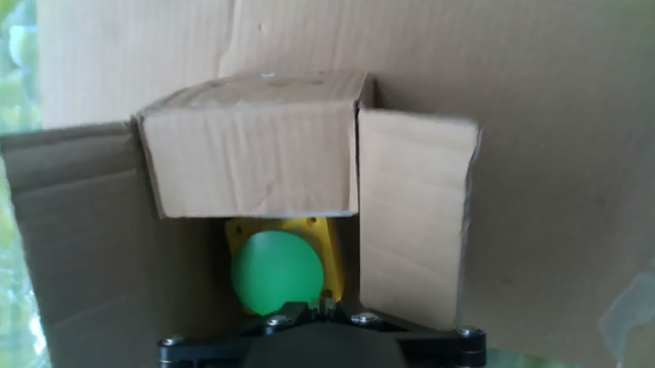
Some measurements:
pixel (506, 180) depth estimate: 0.342m.
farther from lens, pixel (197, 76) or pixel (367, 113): Pixel (197, 76).
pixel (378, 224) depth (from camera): 0.208m.
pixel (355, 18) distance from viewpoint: 0.318m.
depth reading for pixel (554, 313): 0.369m.
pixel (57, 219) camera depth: 0.199m.
